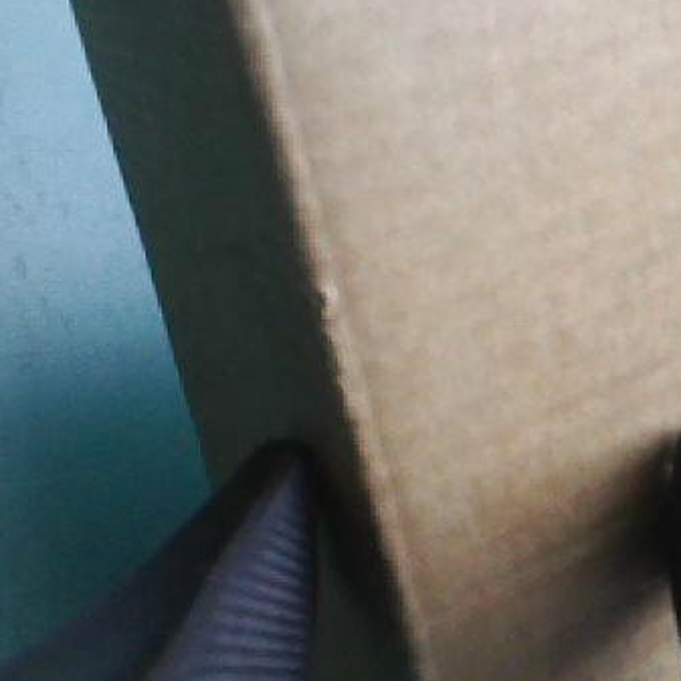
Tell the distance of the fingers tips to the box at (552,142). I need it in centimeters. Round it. 5cm.
